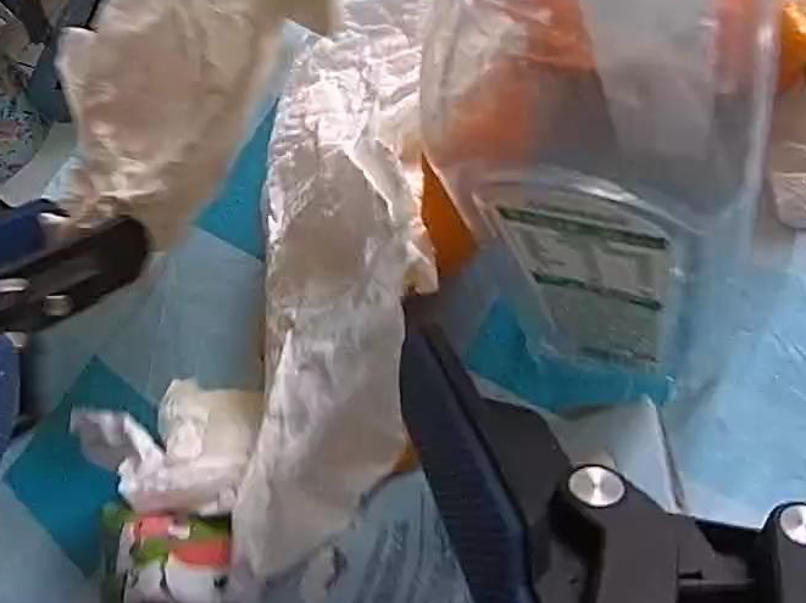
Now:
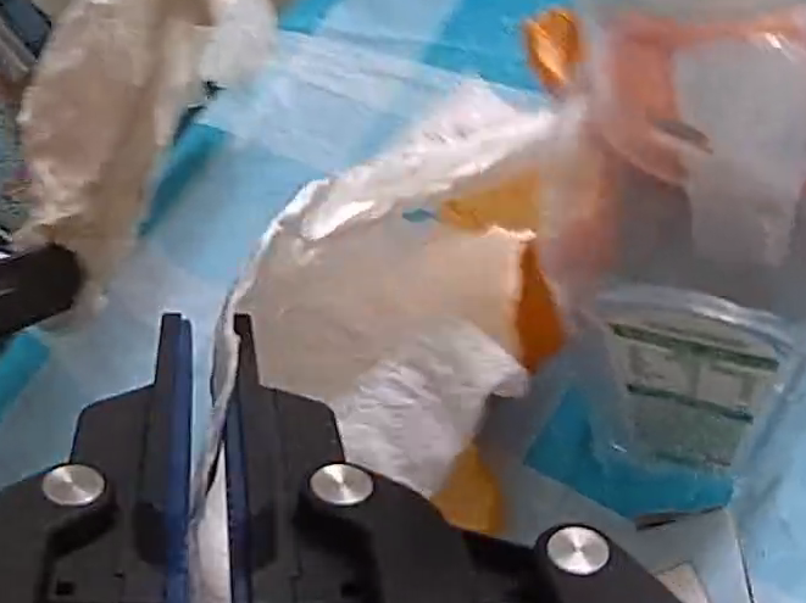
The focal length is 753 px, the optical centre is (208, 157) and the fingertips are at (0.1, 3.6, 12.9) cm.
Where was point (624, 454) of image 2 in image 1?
[554, 352]
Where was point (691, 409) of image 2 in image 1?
[601, 298]
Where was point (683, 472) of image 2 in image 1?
[615, 370]
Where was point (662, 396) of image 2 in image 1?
[568, 285]
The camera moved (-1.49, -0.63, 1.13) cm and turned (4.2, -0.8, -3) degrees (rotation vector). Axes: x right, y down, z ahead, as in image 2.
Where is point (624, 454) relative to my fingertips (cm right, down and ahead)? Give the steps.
In image 1: (554, 352)
Lens distortion: too large to triangulate
Depth ≈ 14.5 cm
Right of the camera ≈ 9.6 cm
Down from the camera ≈ 6.9 cm
Offset = (right, down, depth) − fingertips = (9.6, 6.9, 14.5) − (0.1, 3.6, 12.9) = (9.5, 3.3, 1.6) cm
Between the fingers? no
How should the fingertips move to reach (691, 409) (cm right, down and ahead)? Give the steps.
In image 1: (601, 298)
Lens distortion: too large to triangulate
Depth ≈ 11.0 cm
Right of the camera ≈ 8.7 cm
Down from the camera ≈ 4.6 cm
Offset = (right, down, depth) − fingertips = (8.7, 4.6, 11.0) − (0.1, 3.6, 12.9) = (8.6, 1.0, -1.9) cm
Between the fingers? no
